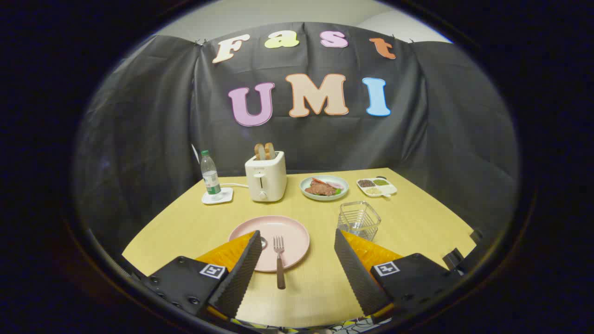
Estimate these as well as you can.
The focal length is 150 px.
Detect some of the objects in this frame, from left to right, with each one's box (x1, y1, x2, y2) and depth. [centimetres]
1. green capped bottle: [200, 150, 221, 195]; 52.7 cm
2. white divided dish: [202, 187, 233, 205]; 61.6 cm
3. colorful letter: [228, 82, 274, 127]; 76.3 cm
4. pink plate: [229, 216, 310, 272]; 37.3 cm
5. white toaster: [245, 151, 287, 202]; 52.7 cm
6. bread slice: [254, 143, 266, 160]; 58.4 cm
7. bread slice: [265, 142, 276, 160]; 59.6 cm
8. fork: [273, 236, 285, 289]; 34.6 cm
9. colorful letter: [286, 74, 349, 117]; 75.7 cm
10. plate of meat: [300, 175, 349, 201]; 58.7 cm
11. metal wire basket: [338, 201, 381, 241]; 37.1 cm
12. white divided dish: [356, 178, 397, 197]; 56.7 cm
13. colorful letter: [362, 77, 391, 116]; 77.6 cm

